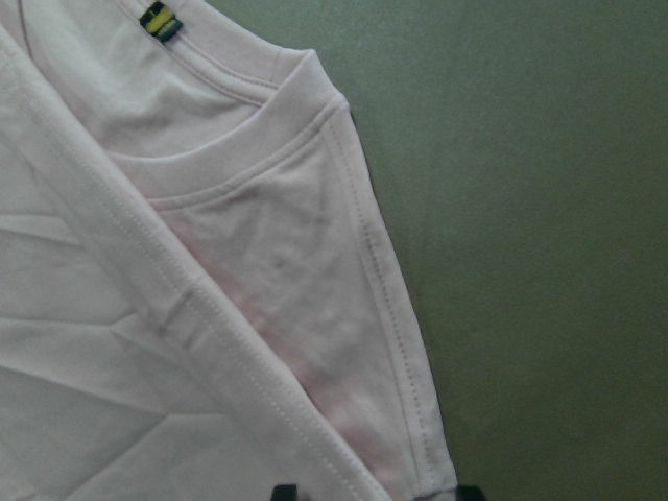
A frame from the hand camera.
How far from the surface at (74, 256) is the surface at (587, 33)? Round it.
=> 0.20 meters
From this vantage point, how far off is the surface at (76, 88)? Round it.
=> 0.20 meters
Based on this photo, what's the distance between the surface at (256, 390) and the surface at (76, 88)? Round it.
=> 0.14 meters
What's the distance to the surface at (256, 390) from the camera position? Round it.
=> 0.17 meters
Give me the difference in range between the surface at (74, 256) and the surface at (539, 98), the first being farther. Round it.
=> 0.03 meters
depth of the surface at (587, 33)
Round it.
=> 0.16 meters
